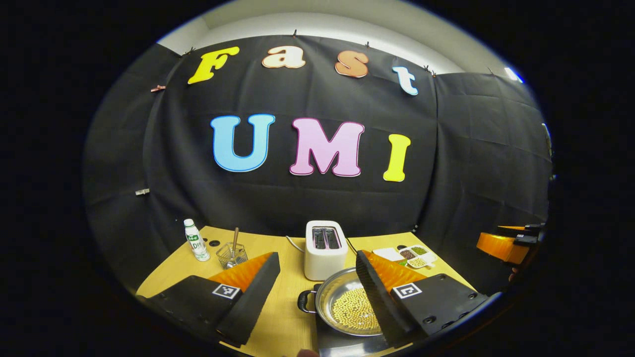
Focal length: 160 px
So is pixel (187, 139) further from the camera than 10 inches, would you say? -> Yep
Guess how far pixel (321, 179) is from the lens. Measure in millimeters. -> Depth: 773 millimeters.
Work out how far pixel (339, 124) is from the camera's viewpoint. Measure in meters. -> It's roughly 0.719 meters from the lens.
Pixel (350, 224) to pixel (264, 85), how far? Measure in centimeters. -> Around 96.5 centimeters, point to point.
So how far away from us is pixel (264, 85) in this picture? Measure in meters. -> That's 0.624 meters.
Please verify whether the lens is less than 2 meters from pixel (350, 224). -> Yep
